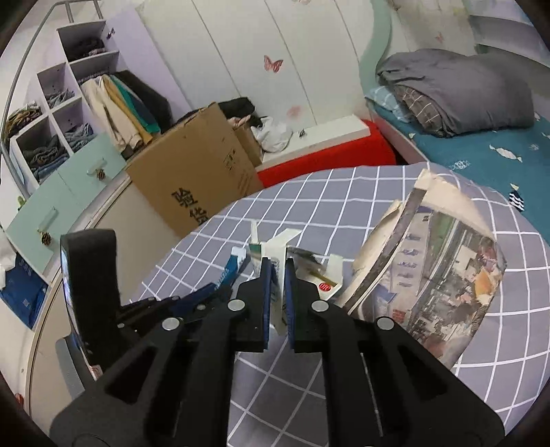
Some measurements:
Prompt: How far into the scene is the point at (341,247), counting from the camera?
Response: 7.4 inches

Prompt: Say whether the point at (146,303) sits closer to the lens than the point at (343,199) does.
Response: yep

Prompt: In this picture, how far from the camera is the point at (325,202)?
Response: 9.5 inches

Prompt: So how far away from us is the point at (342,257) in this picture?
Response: 7.0 inches

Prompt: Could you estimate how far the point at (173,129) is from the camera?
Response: 28.2 inches

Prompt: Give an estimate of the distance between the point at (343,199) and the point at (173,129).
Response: 29.4 inches

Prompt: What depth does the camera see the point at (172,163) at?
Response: 29.7 inches

